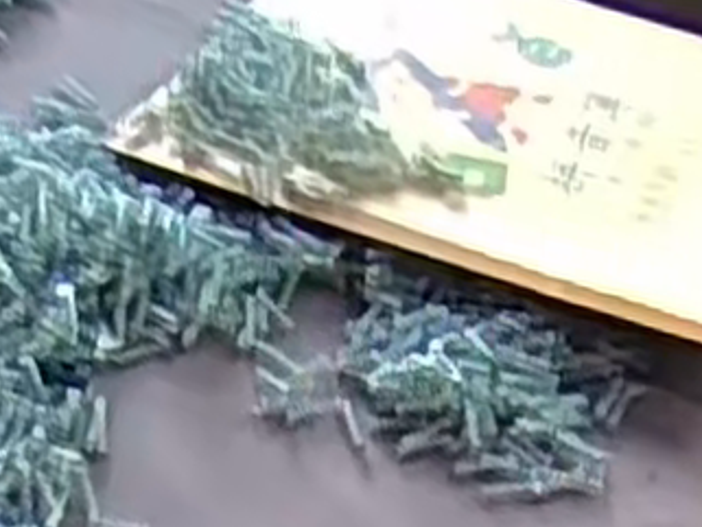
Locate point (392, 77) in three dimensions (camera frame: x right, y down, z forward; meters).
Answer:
(0.013, -0.060, 0.514)

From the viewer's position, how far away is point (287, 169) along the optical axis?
47.4 cm

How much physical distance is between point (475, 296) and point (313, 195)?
5.7 cm

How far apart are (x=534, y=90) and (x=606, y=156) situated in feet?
0.12

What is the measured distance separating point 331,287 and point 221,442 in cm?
6.3

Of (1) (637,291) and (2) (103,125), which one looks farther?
(2) (103,125)

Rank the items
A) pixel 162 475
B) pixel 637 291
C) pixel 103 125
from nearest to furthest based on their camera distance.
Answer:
pixel 162 475, pixel 637 291, pixel 103 125

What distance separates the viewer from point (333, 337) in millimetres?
440

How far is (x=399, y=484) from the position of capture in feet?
1.33

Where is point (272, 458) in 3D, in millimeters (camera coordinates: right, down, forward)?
(-20, 50, 409)

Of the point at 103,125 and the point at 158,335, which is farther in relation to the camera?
the point at 103,125

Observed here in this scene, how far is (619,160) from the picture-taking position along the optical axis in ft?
1.61

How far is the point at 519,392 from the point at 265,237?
0.09 m

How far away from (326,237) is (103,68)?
0.12 metres

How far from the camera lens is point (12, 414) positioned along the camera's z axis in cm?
40.2

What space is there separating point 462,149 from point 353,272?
0.06m

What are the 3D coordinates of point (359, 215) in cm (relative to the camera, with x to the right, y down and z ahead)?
(0.3, -1.4, 46.5)

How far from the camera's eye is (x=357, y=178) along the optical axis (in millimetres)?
471

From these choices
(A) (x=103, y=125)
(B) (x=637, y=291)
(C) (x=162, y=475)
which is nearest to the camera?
(C) (x=162, y=475)

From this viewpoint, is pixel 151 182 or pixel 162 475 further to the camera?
pixel 151 182

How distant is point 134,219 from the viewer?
454mm

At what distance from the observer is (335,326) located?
0.44m

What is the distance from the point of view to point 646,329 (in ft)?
1.43
